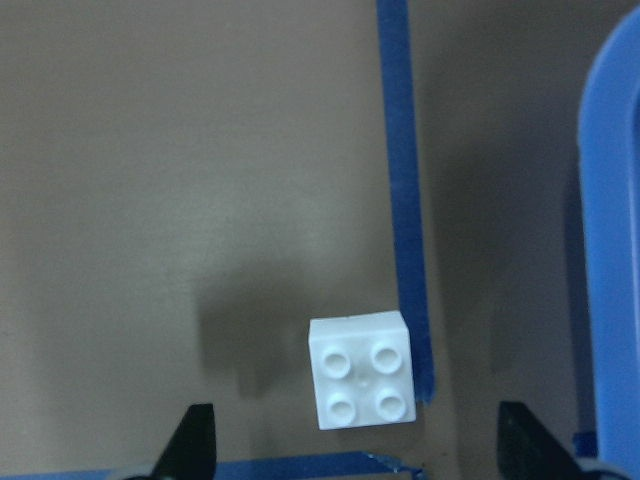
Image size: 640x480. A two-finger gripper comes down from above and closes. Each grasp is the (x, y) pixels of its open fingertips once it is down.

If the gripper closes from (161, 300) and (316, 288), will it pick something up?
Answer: No

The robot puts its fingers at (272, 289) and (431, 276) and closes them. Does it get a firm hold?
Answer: No

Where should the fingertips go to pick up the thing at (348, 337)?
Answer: [[284, 369], [438, 354]]

